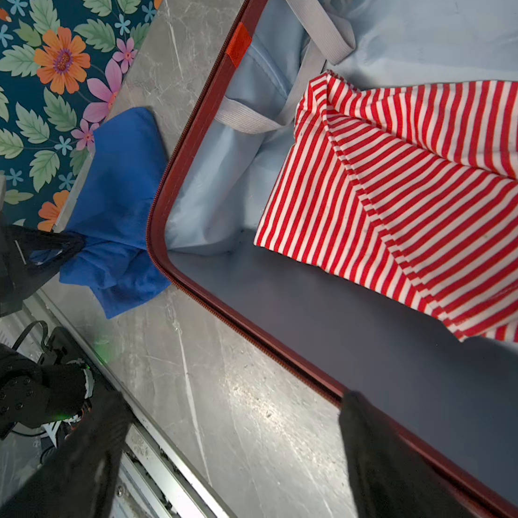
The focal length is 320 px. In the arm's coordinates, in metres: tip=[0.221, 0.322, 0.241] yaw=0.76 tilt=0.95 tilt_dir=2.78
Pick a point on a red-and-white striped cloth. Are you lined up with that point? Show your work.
Red-and-white striped cloth: at (472, 197)
Going straight down, the gripper lands at: (321, 381)
Gap right in the image ~ 0.103 m
Gap up in the image ~ 0.114 m
Image right, in the arm's axes = (cos(yaw), sin(yaw)) = (cos(0.76), sin(0.76)) = (0.725, 0.689)
Image up, in the arm's axes = (-sin(yaw), cos(yaw)) = (-0.689, 0.725)
Move = gap right * image right + gap up * image up = 0.103 * (0.725, 0.689) + 0.114 * (-0.689, 0.725) = (-0.004, 0.154) m
Target = tip + move = (0.221, 0.322) + (-0.004, 0.154) = (0.217, 0.476) m
Length of the move = sqrt((-0.004)**2 + 0.154**2) = 0.154 m
Lined up (within 0.02 m)? 0.154 >= 0.02, so no
